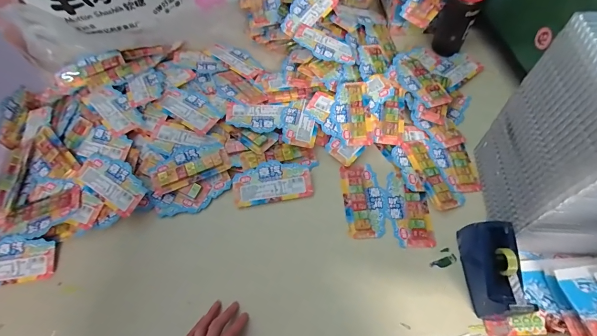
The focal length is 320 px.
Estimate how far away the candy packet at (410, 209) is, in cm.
57.8
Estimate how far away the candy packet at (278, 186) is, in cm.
60.9
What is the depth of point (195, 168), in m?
0.614
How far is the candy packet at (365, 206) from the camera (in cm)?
59.1
